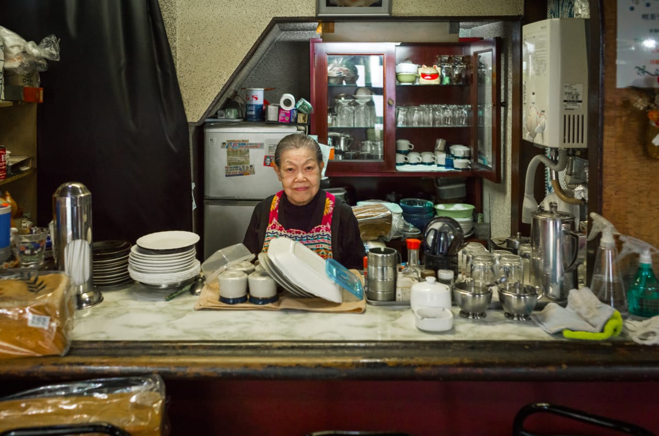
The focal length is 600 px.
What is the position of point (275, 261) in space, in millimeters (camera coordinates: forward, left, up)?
(2033, 183, -147)

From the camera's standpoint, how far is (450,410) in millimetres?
1845

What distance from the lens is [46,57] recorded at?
3320 mm

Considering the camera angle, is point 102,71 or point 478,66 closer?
point 102,71

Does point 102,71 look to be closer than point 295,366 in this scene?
No

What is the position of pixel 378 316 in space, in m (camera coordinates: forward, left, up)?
(2.02, -0.16, -0.33)

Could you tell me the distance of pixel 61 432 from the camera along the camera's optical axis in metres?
1.40

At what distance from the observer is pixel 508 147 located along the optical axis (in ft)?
14.1

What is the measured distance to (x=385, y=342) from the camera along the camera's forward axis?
176 cm

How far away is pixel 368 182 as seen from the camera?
18.2 ft

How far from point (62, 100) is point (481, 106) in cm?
298

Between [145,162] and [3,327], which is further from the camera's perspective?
[145,162]

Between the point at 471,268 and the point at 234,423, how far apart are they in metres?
0.97

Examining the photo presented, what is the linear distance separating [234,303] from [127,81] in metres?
2.11

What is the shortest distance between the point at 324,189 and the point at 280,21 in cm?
170

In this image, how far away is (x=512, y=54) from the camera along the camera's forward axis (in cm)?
403

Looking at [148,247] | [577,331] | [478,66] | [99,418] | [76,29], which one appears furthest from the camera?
[478,66]

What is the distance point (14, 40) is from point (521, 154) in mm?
3094

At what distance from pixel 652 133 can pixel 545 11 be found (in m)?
2.07

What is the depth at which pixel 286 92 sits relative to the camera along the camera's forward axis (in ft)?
17.9

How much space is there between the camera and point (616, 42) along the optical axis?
2.08 metres

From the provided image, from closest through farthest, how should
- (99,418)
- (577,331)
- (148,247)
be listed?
(99,418), (577,331), (148,247)

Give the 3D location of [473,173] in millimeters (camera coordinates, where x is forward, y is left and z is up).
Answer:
(4883, -1168, 358)
